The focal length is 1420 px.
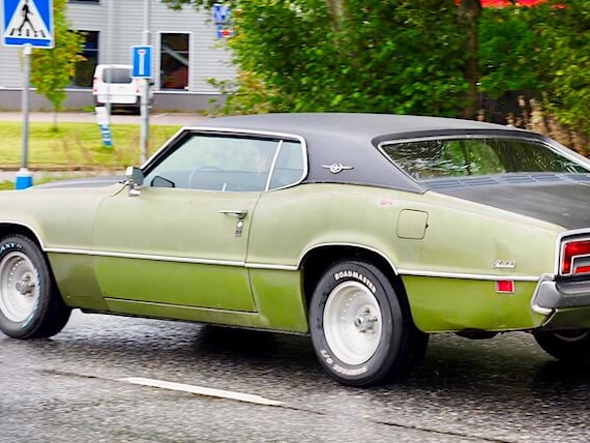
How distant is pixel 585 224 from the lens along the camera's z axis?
6.96 metres

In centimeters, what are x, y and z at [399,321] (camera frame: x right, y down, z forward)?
(54, 51, 734)

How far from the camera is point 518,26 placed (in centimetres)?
1857

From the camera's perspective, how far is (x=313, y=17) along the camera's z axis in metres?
18.3

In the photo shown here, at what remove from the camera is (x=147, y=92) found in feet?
80.9

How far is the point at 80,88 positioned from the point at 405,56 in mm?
39758

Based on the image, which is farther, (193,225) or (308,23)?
(308,23)

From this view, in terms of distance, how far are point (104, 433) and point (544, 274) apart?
7.24ft

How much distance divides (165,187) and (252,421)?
2.12 meters

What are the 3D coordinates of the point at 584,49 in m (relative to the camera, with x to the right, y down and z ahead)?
(3.22, -1.92, 15.66)

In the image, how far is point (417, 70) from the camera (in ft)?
56.6

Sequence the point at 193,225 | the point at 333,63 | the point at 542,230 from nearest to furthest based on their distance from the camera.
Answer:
the point at 542,230
the point at 193,225
the point at 333,63

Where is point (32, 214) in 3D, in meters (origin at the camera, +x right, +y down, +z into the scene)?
(-1.70, -0.05, 9.27)

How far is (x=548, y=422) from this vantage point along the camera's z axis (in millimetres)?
6943

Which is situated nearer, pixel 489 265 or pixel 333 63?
pixel 489 265

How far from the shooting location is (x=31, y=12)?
18.6 meters

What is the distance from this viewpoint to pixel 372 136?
26.1 ft

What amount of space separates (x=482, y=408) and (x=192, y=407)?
4.89 ft

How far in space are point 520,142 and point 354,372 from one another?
6.00ft

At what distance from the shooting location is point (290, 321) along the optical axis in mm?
7951

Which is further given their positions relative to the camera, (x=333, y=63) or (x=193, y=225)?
(x=333, y=63)

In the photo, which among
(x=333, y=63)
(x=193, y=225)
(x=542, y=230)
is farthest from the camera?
(x=333, y=63)

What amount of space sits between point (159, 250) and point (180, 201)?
32 centimetres
